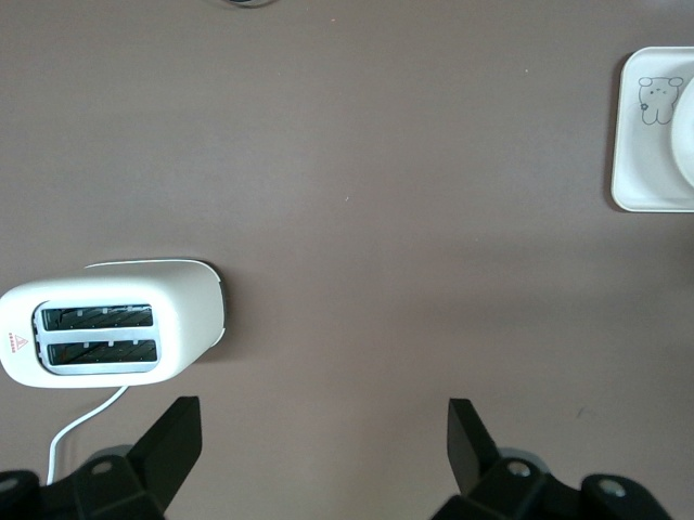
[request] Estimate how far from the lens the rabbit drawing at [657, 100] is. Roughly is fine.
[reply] roughly 58 cm
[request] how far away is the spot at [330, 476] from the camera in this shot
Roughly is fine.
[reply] roughly 66 cm
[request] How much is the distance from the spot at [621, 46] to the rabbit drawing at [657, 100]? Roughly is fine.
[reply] roughly 9 cm
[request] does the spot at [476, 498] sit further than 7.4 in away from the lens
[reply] no
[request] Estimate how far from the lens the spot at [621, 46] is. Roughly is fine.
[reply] roughly 58 cm
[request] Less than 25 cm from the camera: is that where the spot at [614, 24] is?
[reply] no
